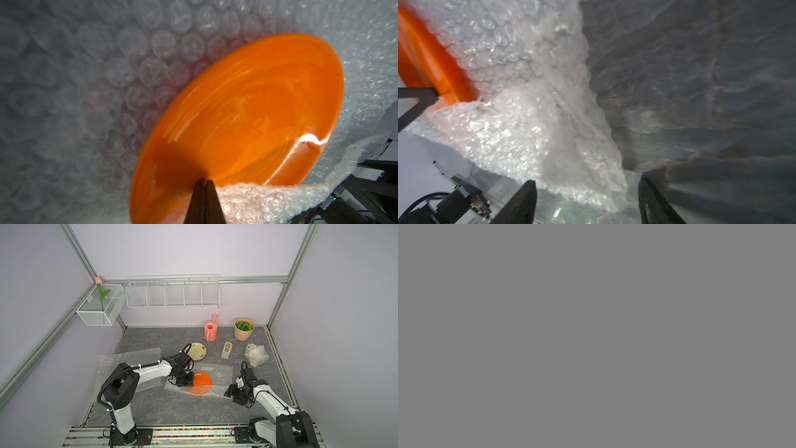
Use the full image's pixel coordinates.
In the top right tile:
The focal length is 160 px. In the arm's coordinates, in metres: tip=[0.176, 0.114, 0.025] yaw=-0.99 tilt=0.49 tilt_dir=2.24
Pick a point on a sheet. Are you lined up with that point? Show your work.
Sheet: pixel (554, 131)
Where the gripper would land: (595, 171)
Gap right in the picture ≈ -0.030 m
Gap up in the picture ≈ 0.021 m
Picture right, in the arm's axes = (cos(yaw), sin(yaw)) = (cos(-0.99), sin(-0.99)) = (0.549, -0.836)
Picture up, in the arm's axes = (-sin(yaw), cos(yaw)) = (0.836, 0.549)
Move = gap right × picture right + gap up × picture up = -0.030 × (0.549, -0.836) + 0.021 × (0.836, 0.549) = (0.001, 0.037) m
Target = tip + move = (0.176, 0.114) + (0.001, 0.037) = (0.177, 0.151) m
Distance to move = √(0.001² + 0.037²) = 0.037 m
Lined up (within 0.02 m)? 0.037 ≥ 0.02, so no
